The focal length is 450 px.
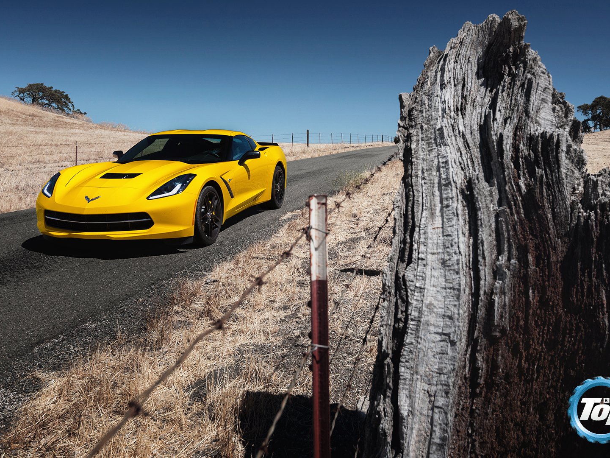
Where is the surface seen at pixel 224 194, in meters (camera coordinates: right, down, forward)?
(-1.09, -0.46, 6.17)

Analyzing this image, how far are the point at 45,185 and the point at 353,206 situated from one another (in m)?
4.96

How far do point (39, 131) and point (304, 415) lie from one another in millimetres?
35871

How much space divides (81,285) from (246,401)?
2.73 metres

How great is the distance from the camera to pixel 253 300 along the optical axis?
415cm

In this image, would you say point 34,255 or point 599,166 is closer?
point 34,255

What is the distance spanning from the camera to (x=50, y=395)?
2.57 metres

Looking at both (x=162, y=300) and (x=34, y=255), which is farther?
(x=34, y=255)

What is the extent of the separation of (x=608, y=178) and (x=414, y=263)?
0.68 m

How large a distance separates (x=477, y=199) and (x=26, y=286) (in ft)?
14.6

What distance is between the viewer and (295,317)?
3801 mm

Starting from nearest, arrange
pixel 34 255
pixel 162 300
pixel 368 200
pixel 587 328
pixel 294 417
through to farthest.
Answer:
1. pixel 587 328
2. pixel 294 417
3. pixel 162 300
4. pixel 34 255
5. pixel 368 200

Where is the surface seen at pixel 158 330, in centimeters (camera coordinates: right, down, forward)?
(-110, 76, 342)

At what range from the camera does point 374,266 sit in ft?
16.5

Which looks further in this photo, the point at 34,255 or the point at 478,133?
the point at 34,255

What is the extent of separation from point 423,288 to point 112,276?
403cm

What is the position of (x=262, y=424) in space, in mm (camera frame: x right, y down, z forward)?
(-224, 1035, 2398)

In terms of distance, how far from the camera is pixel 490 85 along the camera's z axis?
6.26 ft

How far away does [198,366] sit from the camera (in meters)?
3.02

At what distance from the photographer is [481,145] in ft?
5.71

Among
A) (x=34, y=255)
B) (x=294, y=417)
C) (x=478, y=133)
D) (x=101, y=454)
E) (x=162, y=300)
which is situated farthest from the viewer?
(x=34, y=255)

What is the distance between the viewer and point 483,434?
60.2 inches

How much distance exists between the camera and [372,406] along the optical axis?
1699 millimetres
